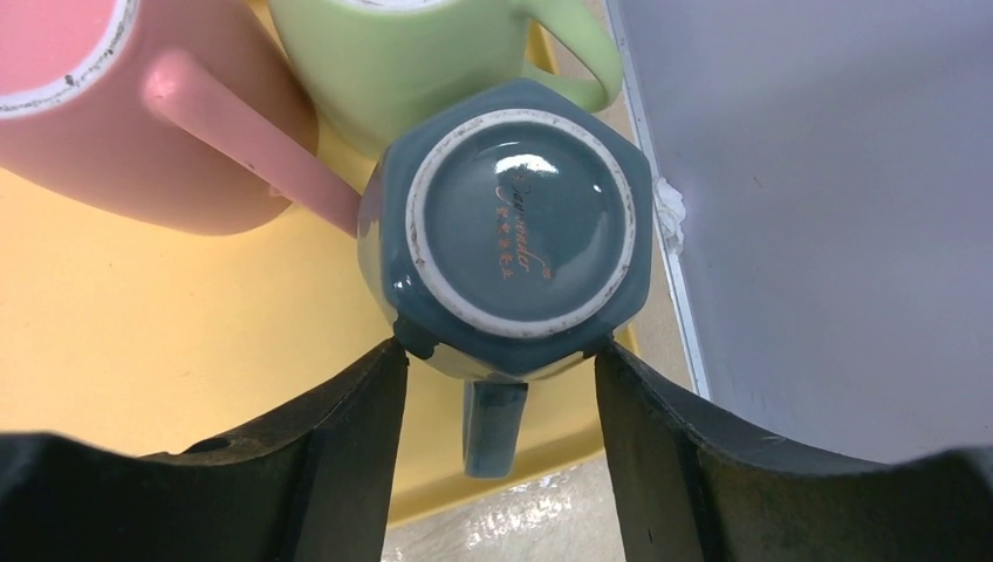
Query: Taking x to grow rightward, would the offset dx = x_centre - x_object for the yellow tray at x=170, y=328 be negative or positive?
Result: Positive
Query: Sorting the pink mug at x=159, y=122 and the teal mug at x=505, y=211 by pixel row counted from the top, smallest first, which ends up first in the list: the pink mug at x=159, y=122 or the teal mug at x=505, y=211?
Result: The pink mug
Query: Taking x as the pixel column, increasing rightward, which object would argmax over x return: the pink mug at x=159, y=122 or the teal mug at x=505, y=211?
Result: The teal mug
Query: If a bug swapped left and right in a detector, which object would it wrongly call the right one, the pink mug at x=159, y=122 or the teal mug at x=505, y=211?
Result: The pink mug
